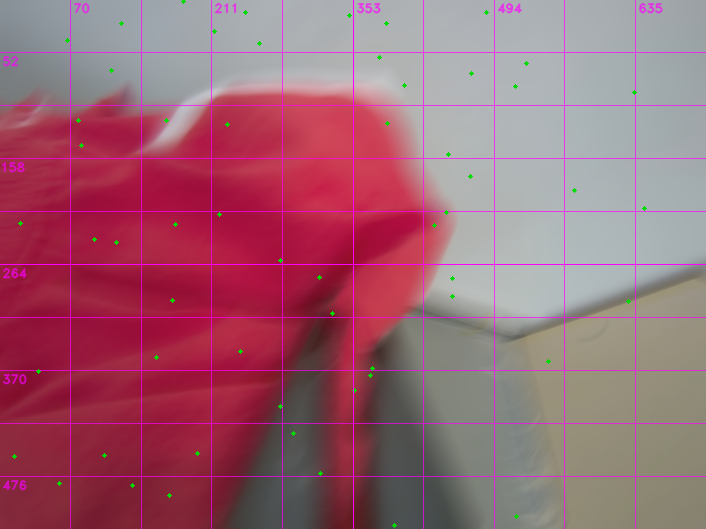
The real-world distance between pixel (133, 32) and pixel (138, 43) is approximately 0.8 cm.
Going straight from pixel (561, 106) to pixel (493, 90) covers 7.2 cm.
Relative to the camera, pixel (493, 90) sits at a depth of 35.5 cm.
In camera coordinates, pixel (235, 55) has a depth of 33.5 cm.
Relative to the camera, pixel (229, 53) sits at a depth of 33.3 cm.
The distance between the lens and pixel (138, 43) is 32.4 cm.
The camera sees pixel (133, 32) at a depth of 31.7 cm.
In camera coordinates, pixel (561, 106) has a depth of 36.0 cm.
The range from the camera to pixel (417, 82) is 35.3 cm.
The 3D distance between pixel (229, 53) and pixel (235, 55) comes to 0.5 cm.
